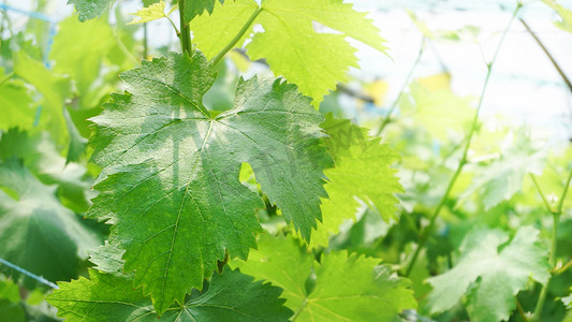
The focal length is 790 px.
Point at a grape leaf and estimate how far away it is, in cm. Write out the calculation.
Position in the image: (200, 170)
Edges: (112, 232), (309, 101)
Apparent size = sqrt((309 - 112)^2 + (232 - 101)^2) = 237 px
True size: about 15.9 cm
Distance from the camera = focal length * true size / apparent size = 790 * 15.9 / 237 = 53.0 cm
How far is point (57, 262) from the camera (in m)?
0.673
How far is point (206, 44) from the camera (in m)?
0.601
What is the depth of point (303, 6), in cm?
57.7
